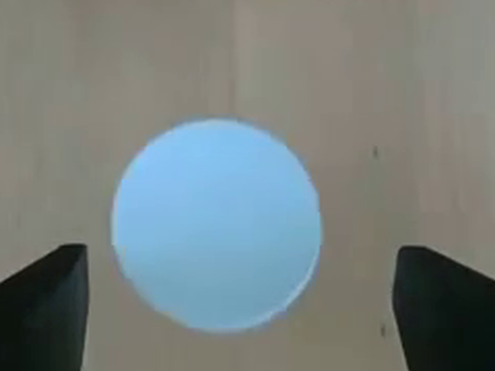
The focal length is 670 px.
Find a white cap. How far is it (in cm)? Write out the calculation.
Pixel: (217, 225)
Endpoints: (110, 225), (322, 225)
Apparent size = 322 − 110 = 212 px
Actual size ≈ 3.6 cm
Depth = focal length × actual size ÷ apparent size = 670 × 3.6 ÷ 212 = 11.4 cm
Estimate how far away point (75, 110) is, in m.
0.19
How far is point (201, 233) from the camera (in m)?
0.11
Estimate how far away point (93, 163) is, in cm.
18.8
